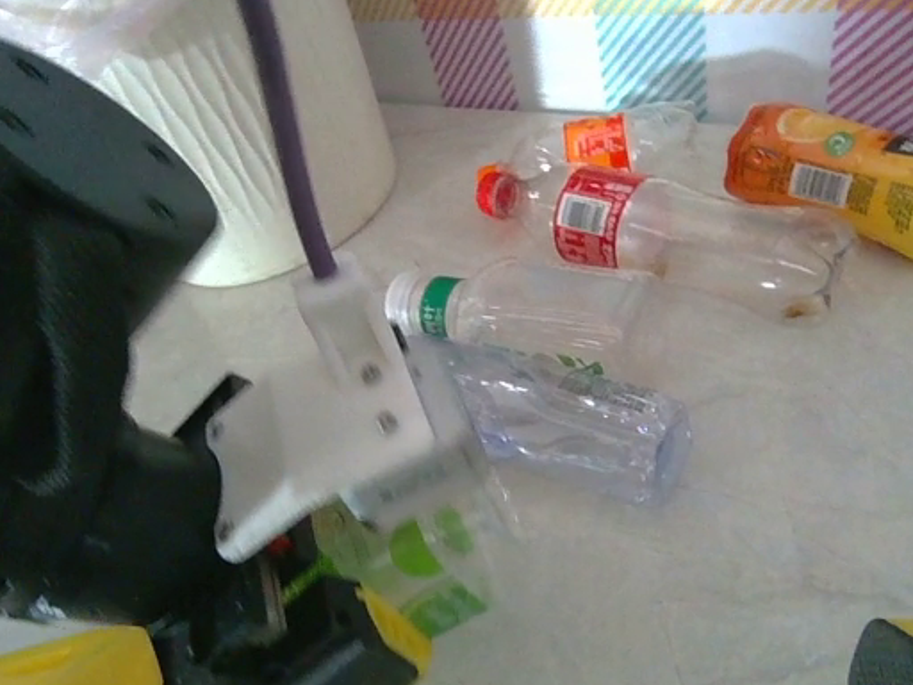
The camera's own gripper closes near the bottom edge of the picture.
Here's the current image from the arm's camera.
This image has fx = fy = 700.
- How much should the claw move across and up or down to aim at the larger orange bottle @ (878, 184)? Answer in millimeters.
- 202mm right, then 10mm up
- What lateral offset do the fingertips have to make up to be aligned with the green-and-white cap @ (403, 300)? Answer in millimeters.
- 57mm left
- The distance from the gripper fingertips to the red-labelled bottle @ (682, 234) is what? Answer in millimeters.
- around 346mm
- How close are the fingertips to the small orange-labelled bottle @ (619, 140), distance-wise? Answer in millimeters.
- around 428mm
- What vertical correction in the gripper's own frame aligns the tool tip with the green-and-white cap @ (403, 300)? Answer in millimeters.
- 61mm down
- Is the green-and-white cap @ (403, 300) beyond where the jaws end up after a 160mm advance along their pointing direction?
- yes
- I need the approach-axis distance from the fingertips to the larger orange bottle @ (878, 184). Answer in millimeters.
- around 316mm
